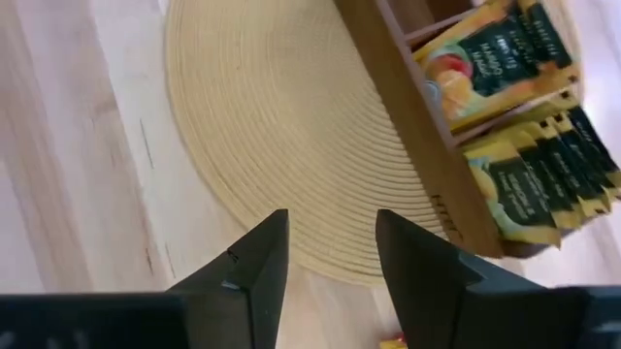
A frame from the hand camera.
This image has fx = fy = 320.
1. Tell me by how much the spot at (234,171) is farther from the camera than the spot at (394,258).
About 137 mm
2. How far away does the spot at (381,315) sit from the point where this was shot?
About 237 mm
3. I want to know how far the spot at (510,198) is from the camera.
About 192 mm
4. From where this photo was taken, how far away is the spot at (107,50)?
About 220 mm
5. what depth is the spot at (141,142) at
About 218 mm
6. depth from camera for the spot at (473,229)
About 224 mm
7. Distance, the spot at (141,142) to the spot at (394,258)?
About 195 mm
